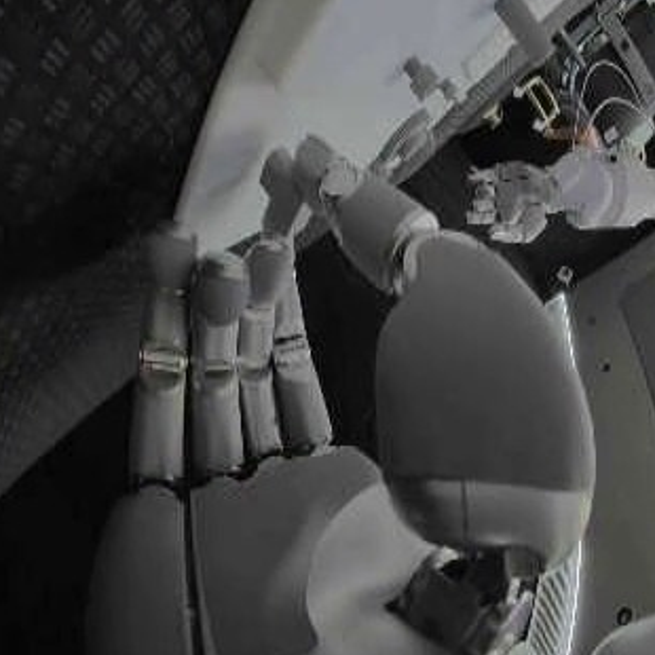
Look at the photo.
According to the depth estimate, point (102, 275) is ten centimetres from the camera.
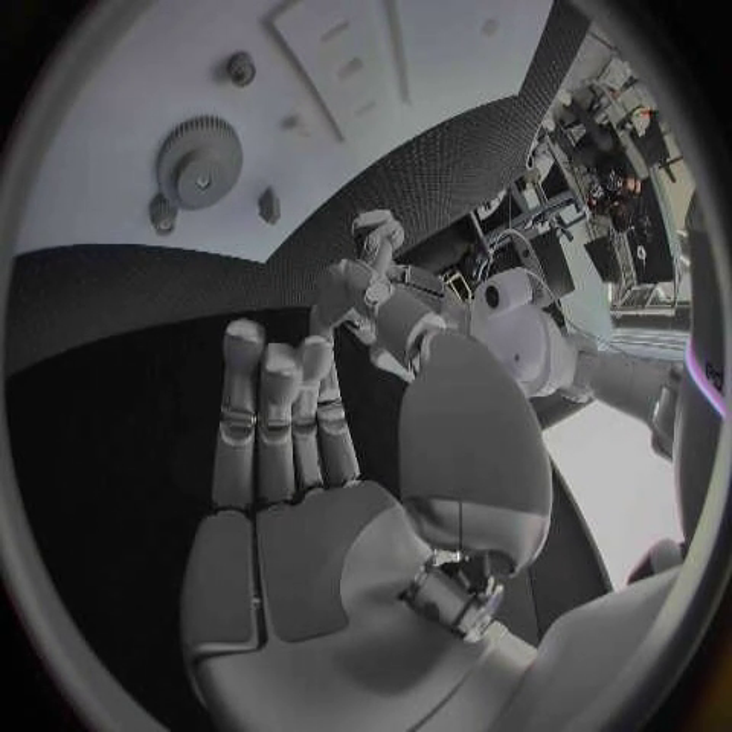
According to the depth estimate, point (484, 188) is thirty-six centimetres from the camera.
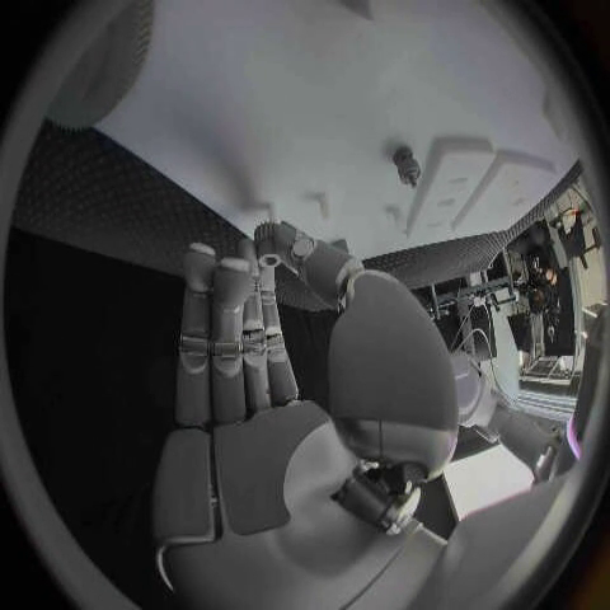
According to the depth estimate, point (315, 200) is twelve centimetres from the camera.
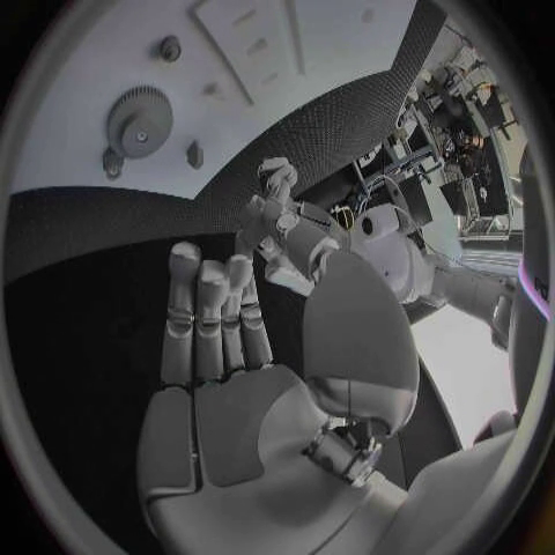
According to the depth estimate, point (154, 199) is nineteen centimetres from the camera.
